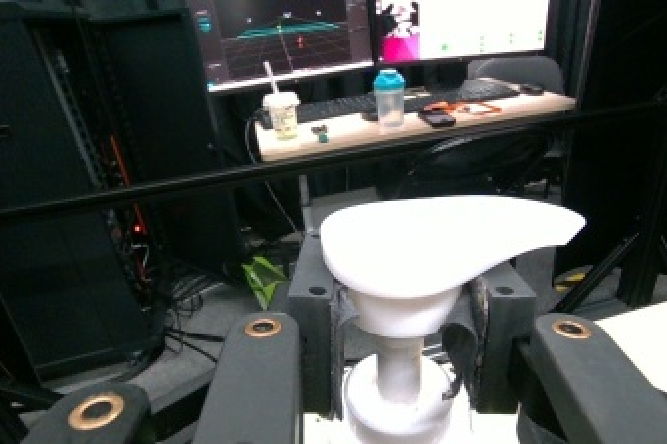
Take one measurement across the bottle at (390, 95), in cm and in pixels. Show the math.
Actual span ≈ 16.1 cm
Edge pixels: (390, 68), (390, 126)
Apparent span = 126 - 68 = 58 px
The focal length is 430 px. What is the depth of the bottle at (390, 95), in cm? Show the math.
Distance = focal length × actual span / apparent span = 430 × 16.1 / 58 = 119.4 cm
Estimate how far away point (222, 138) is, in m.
1.445
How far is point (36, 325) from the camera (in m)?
1.337
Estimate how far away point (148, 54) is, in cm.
143.4
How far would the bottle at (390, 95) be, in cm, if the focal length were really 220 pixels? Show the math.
Distance = focal length × actual span / apparent span = 220 × 16.1 / 58 = 61.1 cm
